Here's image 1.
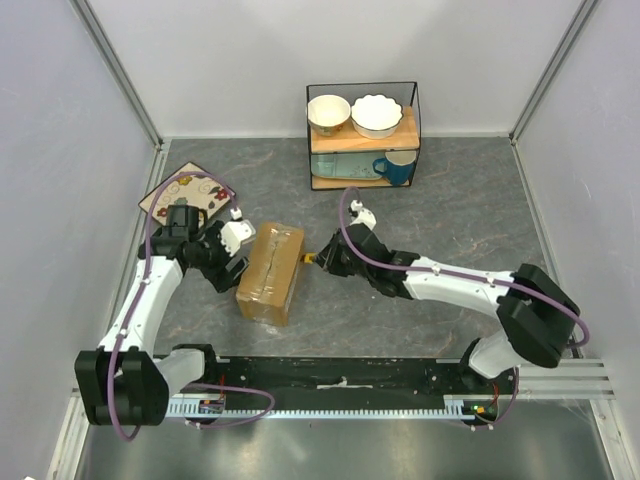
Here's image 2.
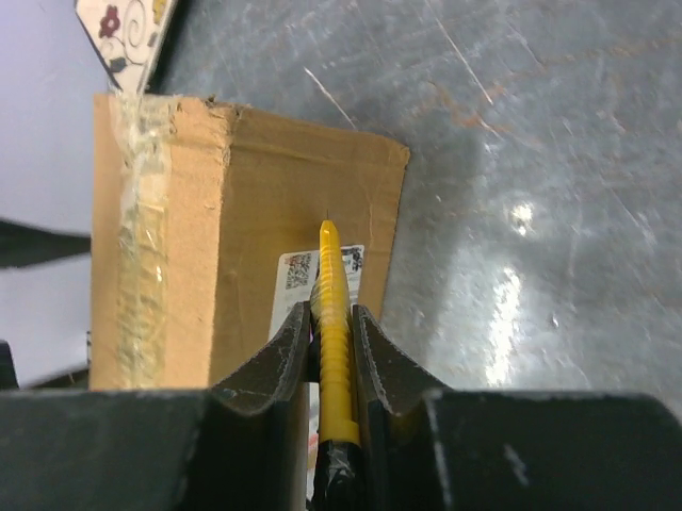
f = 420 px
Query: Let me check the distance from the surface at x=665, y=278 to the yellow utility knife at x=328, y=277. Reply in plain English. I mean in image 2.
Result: They're about 14.8 centimeters apart.
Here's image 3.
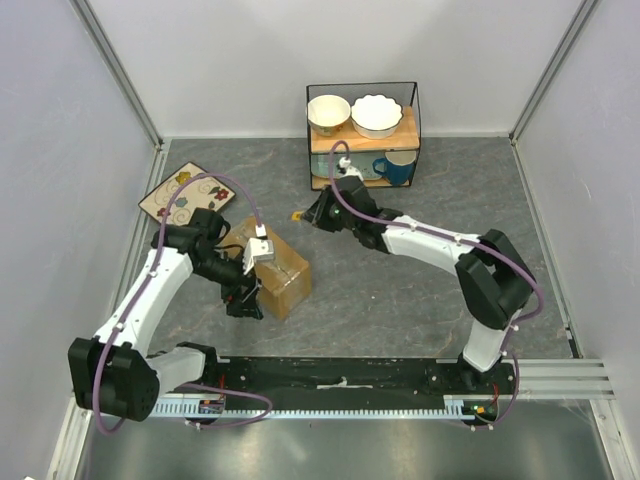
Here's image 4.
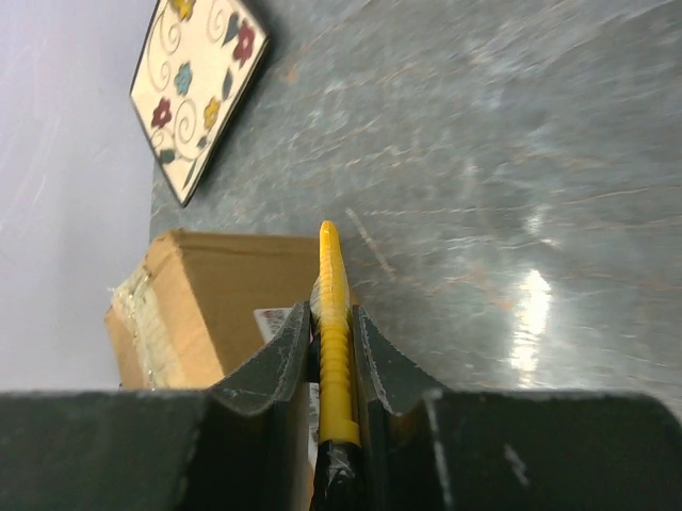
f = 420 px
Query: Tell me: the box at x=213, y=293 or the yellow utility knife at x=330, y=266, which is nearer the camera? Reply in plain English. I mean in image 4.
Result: Going with the yellow utility knife.
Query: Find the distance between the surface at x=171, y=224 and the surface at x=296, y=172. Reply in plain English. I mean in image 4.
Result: Best guess: 23.8 centimeters.
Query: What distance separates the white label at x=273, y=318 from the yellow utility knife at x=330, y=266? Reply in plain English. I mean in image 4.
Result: Looks like 9.5 centimeters.
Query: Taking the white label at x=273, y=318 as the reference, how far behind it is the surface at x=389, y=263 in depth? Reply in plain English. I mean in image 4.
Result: Just about 6.0 centimeters.
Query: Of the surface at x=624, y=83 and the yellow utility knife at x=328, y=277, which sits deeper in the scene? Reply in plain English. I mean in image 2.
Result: Farther: the surface at x=624, y=83
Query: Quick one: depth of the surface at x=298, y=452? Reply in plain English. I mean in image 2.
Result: Close to 7.7 centimeters.
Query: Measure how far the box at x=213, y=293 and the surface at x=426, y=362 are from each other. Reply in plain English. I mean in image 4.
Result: Roughly 14.6 centimeters in a straight line.
